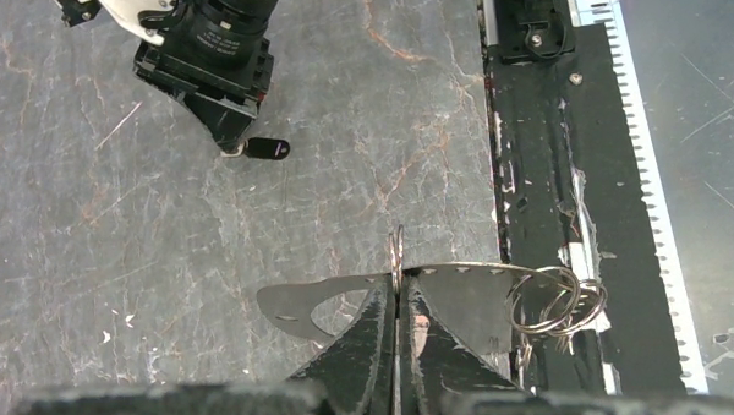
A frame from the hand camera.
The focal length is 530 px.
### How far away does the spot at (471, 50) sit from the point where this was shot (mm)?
513 millimetres

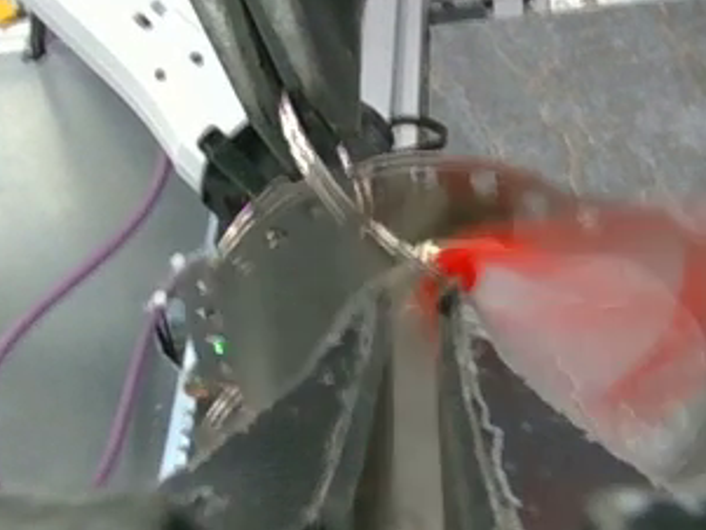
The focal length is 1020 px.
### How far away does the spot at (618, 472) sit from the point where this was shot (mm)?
82 millimetres

